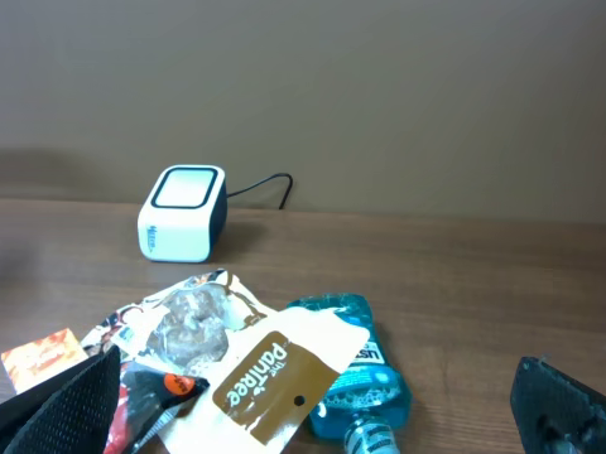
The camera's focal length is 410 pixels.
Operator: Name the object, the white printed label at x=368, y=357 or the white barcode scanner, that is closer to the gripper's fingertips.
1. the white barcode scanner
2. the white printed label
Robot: 2
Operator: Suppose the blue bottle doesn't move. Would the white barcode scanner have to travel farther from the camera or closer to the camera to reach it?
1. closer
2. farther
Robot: 1
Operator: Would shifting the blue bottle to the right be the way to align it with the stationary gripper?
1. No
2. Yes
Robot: 1
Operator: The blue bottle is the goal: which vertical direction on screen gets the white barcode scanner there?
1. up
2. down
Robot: 2
